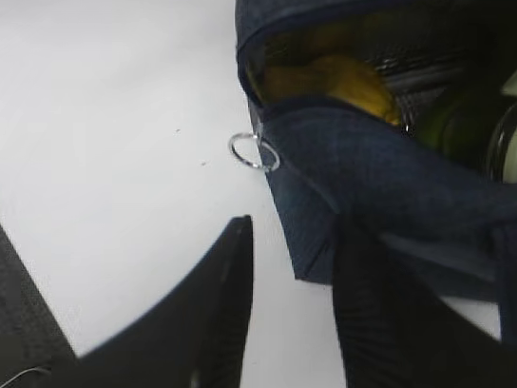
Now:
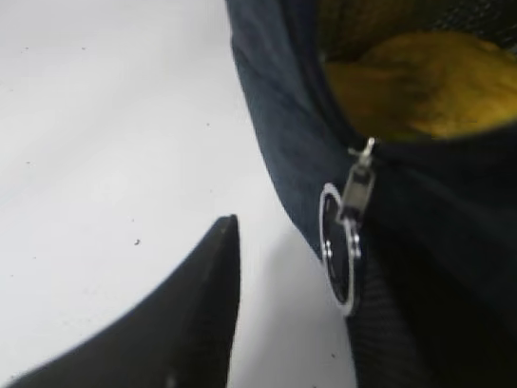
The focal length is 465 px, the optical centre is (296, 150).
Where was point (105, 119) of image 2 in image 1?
[169, 58]
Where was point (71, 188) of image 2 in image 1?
[143, 93]
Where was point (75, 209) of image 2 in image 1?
[143, 105]
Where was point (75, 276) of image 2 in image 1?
[138, 140]
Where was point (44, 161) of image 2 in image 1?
[130, 74]
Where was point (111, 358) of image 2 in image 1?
on the gripper
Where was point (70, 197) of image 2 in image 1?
[142, 98]
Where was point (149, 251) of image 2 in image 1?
[179, 137]
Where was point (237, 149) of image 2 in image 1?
[239, 95]
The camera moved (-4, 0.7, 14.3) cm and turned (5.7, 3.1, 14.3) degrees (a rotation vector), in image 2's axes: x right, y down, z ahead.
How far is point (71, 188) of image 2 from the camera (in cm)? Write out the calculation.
Match in image 1: (143, 93)
Lens distortion: small
Without the rotation = (143, 93) rotated by (-5.7, -3.1, -14.3) degrees = (112, 182)
Parallax in x = 112 - 71 = 41 px
Pixels from centre = 112 - 296 = -184 px
Depth = (focal length × move right - pixels from centre × move ahead) / parallax = (465 × (-4) - (-184) × 14.3) / 41 = (-1860 - (-2631.2)) / 41 = 771.2 / 41 = 18.8 cm
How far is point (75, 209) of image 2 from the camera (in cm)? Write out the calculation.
Match in image 1: (143, 105)
Lens distortion: small
Without the rotation = (143, 105) rotated by (-5.7, -3.1, -14.3) degrees = (114, 194)
Parallax in x = 114 - 75 = 39 px
Pixels from centre = 114 - 296 = -182 px
Depth = (focal length × move right - pixels from centre × move ahead) / parallax = (465 × (-4) - (-182) × 14.3) / 39 = (-1860 - (-2602.6)) / 39 = 742.6 / 39 = 19.0 cm
